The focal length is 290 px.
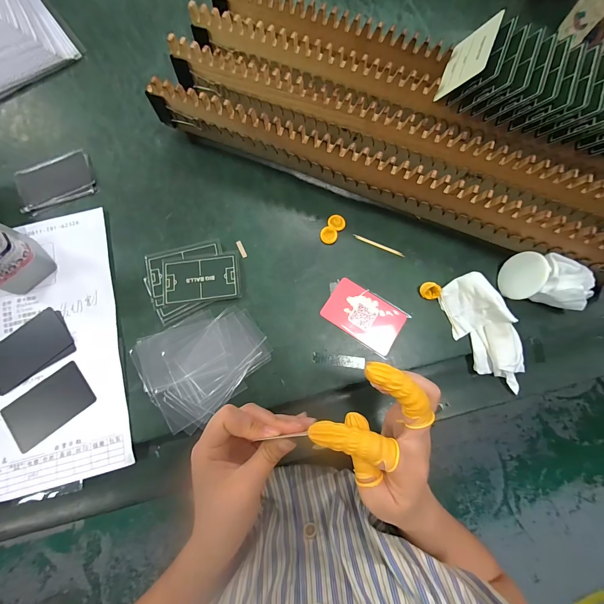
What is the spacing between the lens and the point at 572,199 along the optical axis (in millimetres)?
302

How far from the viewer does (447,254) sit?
0.35 metres

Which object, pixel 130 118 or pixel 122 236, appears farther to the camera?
pixel 130 118

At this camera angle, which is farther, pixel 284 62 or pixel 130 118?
pixel 130 118

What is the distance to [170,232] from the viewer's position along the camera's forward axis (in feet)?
1.16

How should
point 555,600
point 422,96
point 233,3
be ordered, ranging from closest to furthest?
point 422,96, point 233,3, point 555,600

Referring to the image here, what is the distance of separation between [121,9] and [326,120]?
15.66 inches

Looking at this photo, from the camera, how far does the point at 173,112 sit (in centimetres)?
34.1

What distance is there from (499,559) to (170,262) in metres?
1.34

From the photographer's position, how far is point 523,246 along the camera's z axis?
31.5cm

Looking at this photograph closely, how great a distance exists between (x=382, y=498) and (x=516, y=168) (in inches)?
13.21

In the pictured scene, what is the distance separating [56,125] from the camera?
386 millimetres

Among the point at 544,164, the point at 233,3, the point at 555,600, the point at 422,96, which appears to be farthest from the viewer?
the point at 555,600

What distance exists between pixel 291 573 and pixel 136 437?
0.19 metres

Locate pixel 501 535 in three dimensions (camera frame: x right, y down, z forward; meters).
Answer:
(0.654, 0.767, 0.957)

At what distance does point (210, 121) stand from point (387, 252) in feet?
0.83

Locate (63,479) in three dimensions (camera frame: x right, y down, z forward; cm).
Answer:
(-23.5, 17.5, 28.7)

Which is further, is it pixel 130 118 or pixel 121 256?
pixel 130 118

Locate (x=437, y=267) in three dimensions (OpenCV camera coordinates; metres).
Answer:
(0.162, -0.042, 0.349)

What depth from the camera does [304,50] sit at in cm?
33.3

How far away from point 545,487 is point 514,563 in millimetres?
260

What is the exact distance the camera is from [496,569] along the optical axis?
319 mm

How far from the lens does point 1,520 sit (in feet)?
0.96
